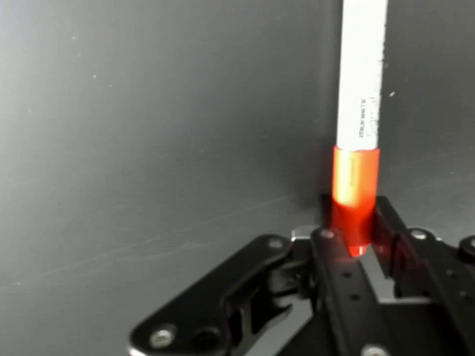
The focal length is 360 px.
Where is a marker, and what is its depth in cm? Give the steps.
Location: (356, 152)
Opposite edges: (337, 126), (377, 128)
Apparent span = sqrt((377 - 337)**2 + (128 - 126)**2) = 40 px
Real span ~ 1.6 cm
Distance = focal length * real span / apparent span = 360 * 1.6 / 40 = 14.4 cm
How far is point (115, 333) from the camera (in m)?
0.18
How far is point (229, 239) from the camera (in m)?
0.18
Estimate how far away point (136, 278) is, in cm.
17.4
